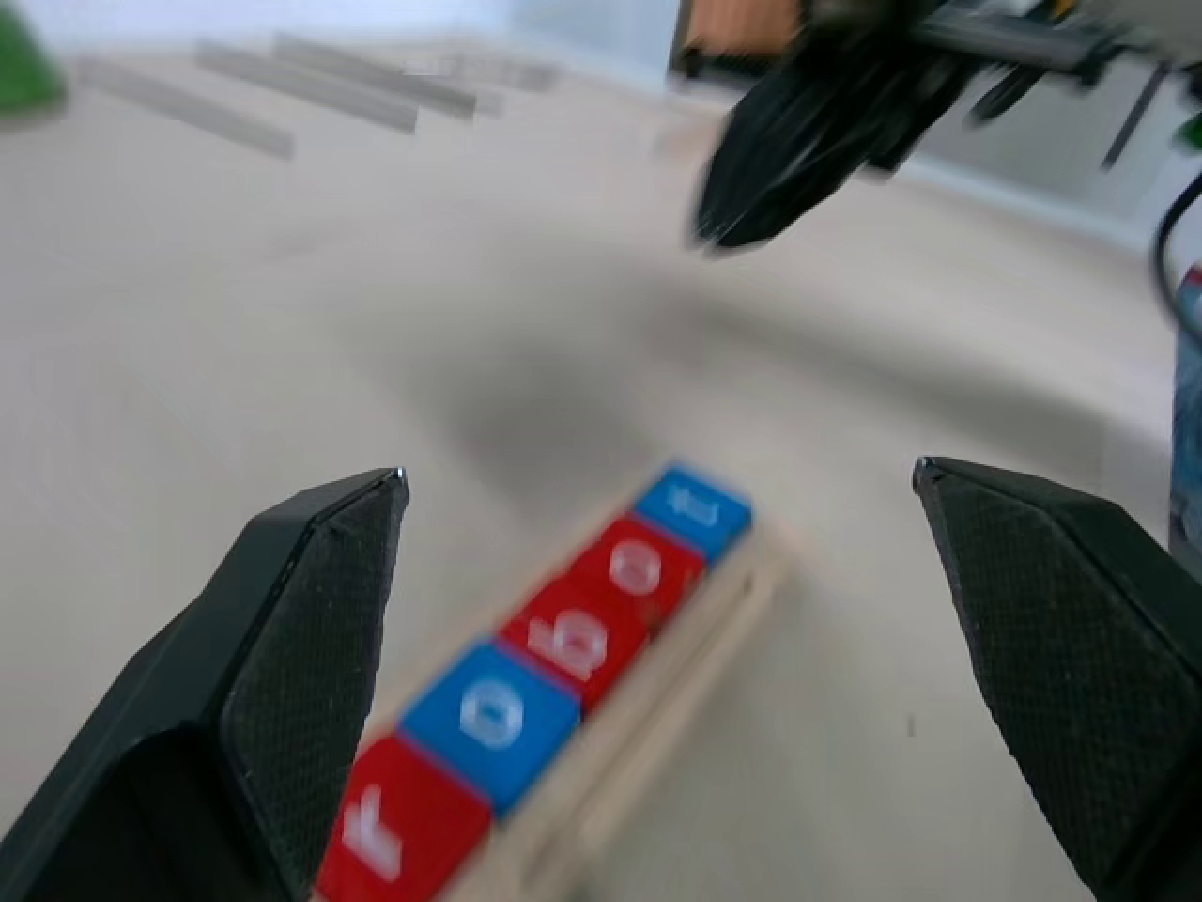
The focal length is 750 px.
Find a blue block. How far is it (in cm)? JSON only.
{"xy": [494, 718], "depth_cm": 16.2}
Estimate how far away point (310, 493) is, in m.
0.087
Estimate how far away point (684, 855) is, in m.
0.157
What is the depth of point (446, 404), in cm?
26.7
